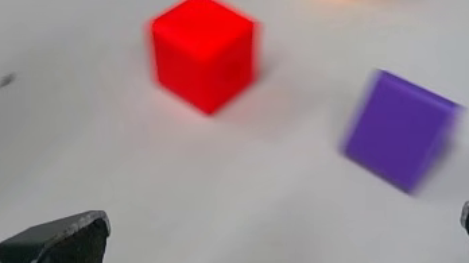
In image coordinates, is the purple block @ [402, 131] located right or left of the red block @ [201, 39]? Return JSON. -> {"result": "right"}
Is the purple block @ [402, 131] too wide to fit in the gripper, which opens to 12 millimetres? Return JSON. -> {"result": true}
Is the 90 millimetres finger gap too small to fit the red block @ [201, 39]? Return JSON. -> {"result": false}
